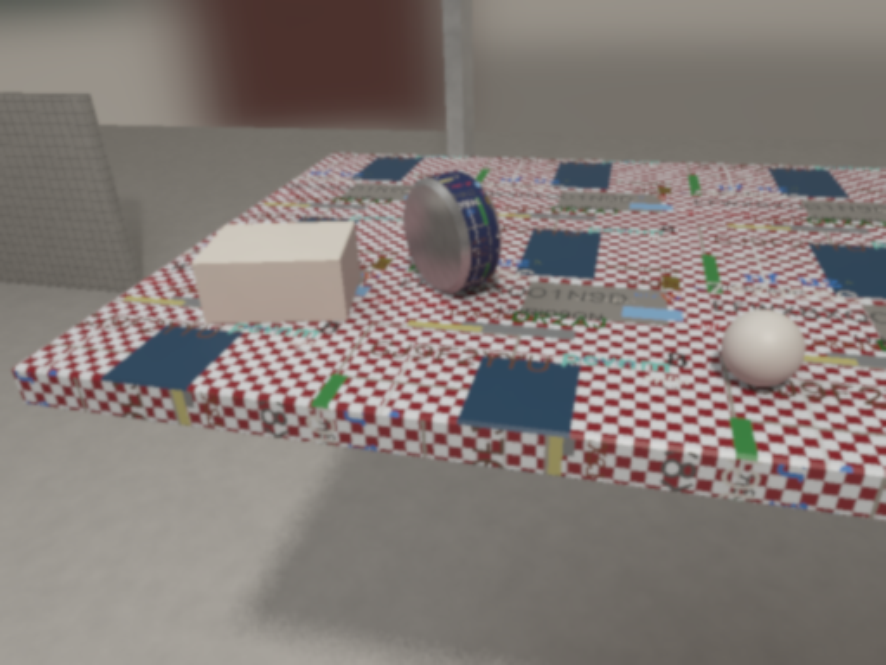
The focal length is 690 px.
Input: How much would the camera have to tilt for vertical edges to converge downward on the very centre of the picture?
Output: 61 deg
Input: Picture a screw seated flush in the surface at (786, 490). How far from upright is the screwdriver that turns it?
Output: 90 deg
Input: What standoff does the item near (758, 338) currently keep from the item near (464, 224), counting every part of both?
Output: 16 cm
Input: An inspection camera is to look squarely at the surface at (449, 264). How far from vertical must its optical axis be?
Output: 90 deg
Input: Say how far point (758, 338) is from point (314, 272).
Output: 28 cm
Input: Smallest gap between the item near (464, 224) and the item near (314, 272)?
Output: 4 cm
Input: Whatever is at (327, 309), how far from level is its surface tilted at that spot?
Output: 90 deg
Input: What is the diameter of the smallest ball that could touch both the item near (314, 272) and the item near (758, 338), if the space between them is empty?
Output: 24 cm
